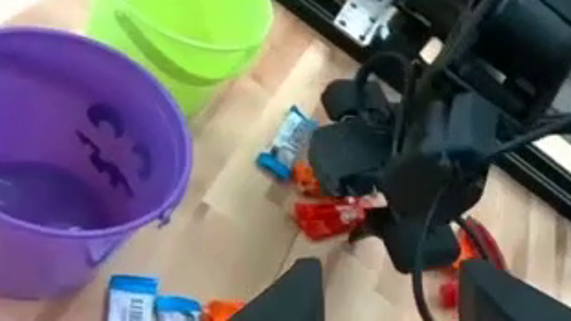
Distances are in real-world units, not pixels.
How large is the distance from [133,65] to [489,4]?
0.232 metres

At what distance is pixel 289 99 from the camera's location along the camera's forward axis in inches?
25.19

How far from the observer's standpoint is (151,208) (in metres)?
0.404

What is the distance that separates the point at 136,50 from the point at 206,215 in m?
0.143

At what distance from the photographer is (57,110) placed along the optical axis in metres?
0.424

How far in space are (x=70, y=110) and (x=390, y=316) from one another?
31.5 centimetres

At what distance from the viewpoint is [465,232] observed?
0.632 meters

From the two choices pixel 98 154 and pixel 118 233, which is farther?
pixel 98 154

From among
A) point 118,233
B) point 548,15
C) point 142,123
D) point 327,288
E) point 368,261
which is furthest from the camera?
point 368,261

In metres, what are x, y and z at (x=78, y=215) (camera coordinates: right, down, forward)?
(-0.149, 0.040, 0.446)

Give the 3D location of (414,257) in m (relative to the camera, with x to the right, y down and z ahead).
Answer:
(0.099, 0.074, 0.446)

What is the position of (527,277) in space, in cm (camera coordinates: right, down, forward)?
(27.9, 13.5, 65.8)

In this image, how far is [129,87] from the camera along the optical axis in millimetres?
408

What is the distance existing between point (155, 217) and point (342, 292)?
0.771 ft

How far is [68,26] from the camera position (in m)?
0.551

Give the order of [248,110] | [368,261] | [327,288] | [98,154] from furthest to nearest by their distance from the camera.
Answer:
[248,110] > [368,261] > [327,288] > [98,154]

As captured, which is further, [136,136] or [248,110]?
[248,110]

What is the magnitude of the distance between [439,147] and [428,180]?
2.4 centimetres

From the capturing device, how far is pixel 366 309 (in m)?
0.521

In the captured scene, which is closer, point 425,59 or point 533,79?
point 533,79

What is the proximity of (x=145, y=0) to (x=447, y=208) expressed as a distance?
0.343m

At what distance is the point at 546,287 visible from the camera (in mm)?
666

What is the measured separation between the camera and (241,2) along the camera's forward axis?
53.9 cm
